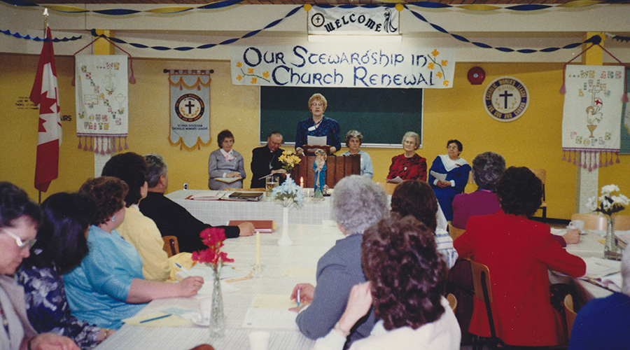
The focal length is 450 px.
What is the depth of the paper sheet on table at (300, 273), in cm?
235.4
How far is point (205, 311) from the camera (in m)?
1.72
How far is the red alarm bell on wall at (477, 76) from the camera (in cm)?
711.7
